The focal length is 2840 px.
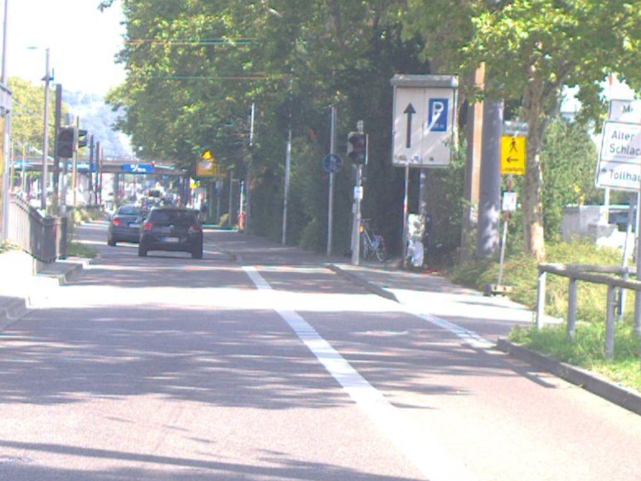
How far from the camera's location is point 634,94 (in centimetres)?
4481

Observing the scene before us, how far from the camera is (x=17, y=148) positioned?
41.2 meters

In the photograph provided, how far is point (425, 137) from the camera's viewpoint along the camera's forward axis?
208 ft

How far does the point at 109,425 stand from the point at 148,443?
1.32 metres

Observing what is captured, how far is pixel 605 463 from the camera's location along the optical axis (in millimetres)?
15920

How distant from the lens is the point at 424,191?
250 feet

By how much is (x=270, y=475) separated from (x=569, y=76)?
115 ft

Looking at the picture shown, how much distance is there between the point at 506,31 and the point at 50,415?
27662 millimetres

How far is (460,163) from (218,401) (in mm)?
44872

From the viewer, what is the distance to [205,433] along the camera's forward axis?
1745 cm

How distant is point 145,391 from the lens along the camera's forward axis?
68.9 ft

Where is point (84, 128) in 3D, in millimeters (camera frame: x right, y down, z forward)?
(-5750, -2729, 69084)

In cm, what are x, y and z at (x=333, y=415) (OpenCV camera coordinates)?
(9, 116, 1908)

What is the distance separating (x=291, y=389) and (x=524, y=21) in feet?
80.4

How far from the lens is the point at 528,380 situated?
2301 cm

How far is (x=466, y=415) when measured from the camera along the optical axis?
63.3 ft

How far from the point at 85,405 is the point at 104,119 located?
164ft

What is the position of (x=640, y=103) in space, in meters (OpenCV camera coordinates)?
(5.07, -2.16, 45.39)
